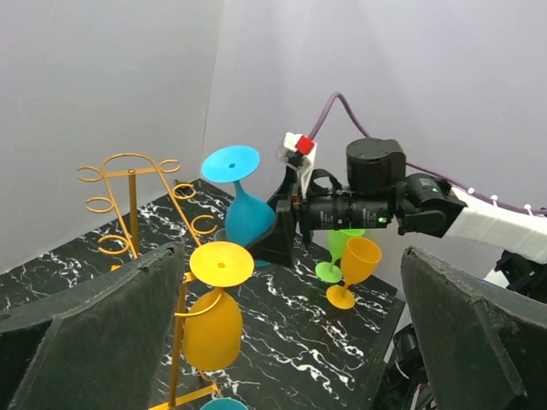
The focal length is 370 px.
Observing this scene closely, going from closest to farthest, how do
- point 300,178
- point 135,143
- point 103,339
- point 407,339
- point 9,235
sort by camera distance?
point 103,339, point 300,178, point 407,339, point 9,235, point 135,143

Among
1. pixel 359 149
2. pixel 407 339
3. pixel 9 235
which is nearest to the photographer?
pixel 359 149

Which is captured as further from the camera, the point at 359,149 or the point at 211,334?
the point at 211,334

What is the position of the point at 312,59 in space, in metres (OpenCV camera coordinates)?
(0.091, -0.337, 0.852)

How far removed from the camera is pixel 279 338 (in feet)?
2.56

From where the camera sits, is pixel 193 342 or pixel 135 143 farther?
pixel 135 143

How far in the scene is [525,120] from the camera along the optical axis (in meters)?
0.67

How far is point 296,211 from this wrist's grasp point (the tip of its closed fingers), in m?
0.33

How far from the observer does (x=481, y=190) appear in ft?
2.52

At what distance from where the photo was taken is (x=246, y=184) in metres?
1.13

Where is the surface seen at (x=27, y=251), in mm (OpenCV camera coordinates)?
(-511, 97, 796)

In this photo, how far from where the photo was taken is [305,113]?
920 mm

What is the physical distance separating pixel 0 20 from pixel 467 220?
728 millimetres

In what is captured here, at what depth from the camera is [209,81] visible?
1.04 m

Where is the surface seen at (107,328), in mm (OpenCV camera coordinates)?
(-41, 30, 93)

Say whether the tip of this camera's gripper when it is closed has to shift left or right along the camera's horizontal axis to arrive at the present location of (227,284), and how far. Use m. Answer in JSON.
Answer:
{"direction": "left", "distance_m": 0.058}

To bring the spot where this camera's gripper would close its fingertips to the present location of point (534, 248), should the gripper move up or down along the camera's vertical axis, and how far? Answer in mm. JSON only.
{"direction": "down", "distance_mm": 43}

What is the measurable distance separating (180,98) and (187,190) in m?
0.29

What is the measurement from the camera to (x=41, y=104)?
685 mm

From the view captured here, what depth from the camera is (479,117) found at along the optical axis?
2.341 ft

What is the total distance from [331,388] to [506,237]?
1.440 ft

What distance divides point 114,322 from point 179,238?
2.932ft

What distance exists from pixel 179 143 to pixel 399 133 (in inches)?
23.65

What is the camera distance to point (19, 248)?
2.552 feet

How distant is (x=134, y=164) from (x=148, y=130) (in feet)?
0.31

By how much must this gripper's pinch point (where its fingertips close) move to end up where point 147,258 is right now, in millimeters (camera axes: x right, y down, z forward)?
(-49, -2, -25)

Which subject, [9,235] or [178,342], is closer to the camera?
[178,342]
